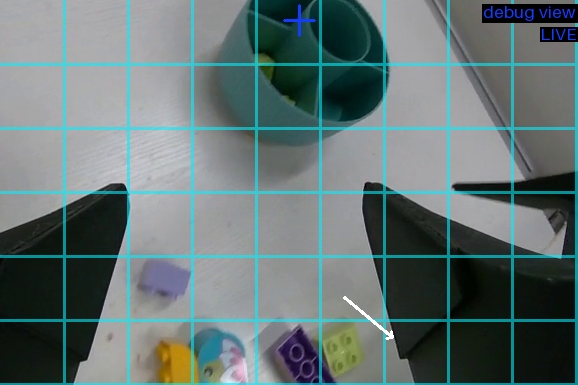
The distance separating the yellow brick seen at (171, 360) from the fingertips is 19.7 centimetres.
